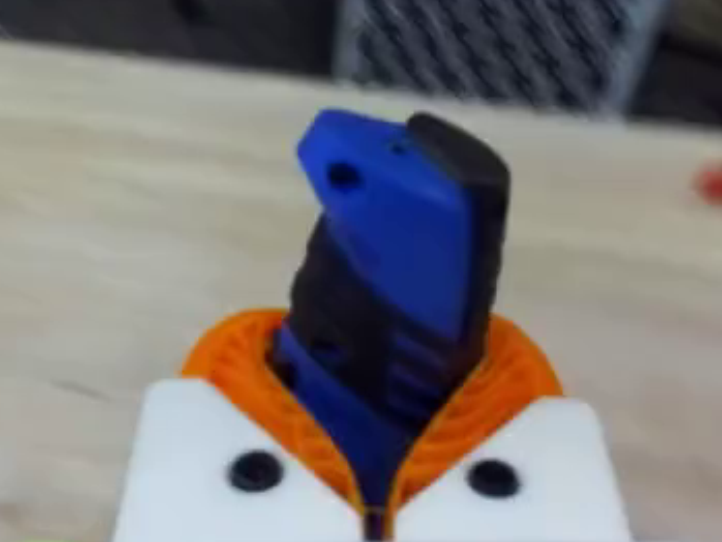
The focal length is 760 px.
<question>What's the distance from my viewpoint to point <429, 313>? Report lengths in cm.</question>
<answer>approximately 16.1 cm</answer>
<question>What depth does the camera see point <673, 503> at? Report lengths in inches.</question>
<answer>approximately 18.2 in</answer>
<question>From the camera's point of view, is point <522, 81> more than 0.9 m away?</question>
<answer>yes</answer>
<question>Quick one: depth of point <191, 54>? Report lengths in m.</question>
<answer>approximately 2.013 m</answer>
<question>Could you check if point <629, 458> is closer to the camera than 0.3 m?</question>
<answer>no</answer>
